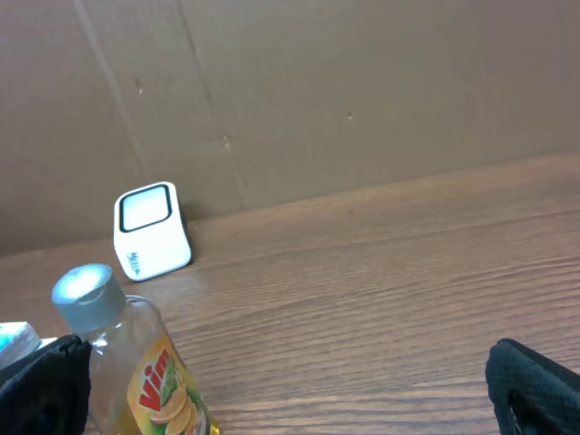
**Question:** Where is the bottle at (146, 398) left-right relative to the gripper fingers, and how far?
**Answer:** Left 8.6 centimetres.

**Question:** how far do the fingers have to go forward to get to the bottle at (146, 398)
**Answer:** 8.5 centimetres.

